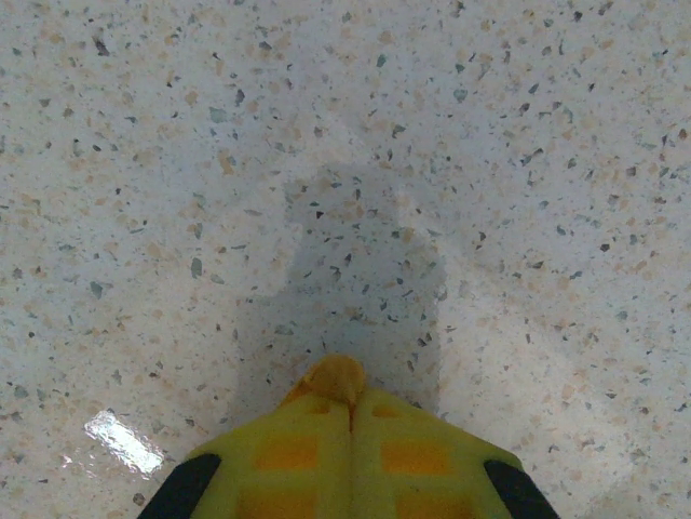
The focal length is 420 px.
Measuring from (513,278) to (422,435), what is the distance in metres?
0.054

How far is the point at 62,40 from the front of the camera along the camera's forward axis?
100 mm

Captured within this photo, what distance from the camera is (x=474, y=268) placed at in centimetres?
10.8

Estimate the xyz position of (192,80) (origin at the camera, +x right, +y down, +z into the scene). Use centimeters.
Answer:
(-3.7, -4.3, 10.1)

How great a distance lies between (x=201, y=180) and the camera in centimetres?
10.4

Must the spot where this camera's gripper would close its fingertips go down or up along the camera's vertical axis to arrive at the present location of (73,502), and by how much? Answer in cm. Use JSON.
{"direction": "down", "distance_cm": 3.2}

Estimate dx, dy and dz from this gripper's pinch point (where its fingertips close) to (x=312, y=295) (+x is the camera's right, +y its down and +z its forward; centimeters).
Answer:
(-1.0, -2.5, 1.5)

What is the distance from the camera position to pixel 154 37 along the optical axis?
0.328ft

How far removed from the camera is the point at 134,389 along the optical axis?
0.110 meters

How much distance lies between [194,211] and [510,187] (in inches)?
3.13

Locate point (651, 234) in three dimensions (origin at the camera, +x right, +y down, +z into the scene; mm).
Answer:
(79, -6, 107)

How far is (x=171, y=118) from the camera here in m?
0.102

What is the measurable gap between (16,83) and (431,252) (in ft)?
0.359

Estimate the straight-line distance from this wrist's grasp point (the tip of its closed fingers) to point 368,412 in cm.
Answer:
1.6

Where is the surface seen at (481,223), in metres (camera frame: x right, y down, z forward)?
(0.034, -0.009, 0.106)

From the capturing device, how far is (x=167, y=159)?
10.3 cm

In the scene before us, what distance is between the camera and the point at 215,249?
0.106 m

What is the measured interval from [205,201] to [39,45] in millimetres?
53

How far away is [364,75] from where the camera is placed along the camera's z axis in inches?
4.01

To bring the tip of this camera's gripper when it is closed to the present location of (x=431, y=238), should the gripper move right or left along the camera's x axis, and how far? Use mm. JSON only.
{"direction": "right", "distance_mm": 20}

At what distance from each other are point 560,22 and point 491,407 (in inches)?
3.89
